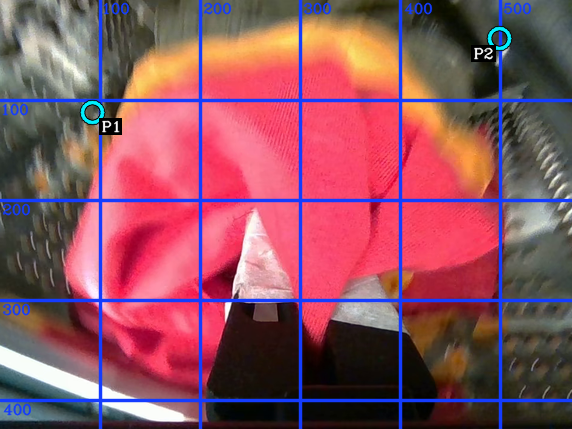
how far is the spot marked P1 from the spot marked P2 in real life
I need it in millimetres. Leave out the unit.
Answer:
382
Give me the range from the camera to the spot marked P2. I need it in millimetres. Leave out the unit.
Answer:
383
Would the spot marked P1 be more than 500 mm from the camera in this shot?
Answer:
no
